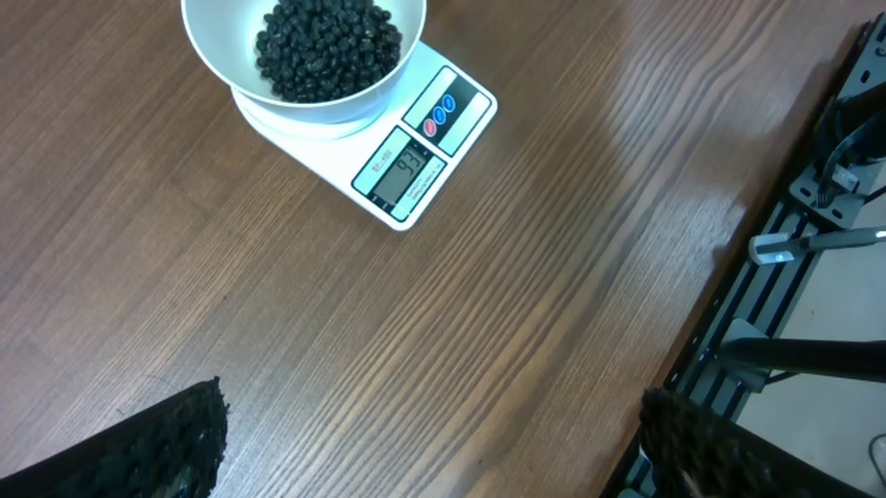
Operator: Can you see if the white bowl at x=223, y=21 is left of the fingertips? Return a boolean.
Robot: true
Operator: In this image, how far are the gripper's fingertips from the small white scale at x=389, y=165, in centimeters?
Robot: Around 30.7 cm, I'd say.
Operator: How much up or down, in tool terms, separates the jaws' aim from the white bowl, in centimeters?
Robot: About 8.0 cm up.
Operator: How much more must the gripper move forward for its fingers to be level with the white bowl, in centimeters?
Robot: Roughly 30.8 cm ahead of the tips.
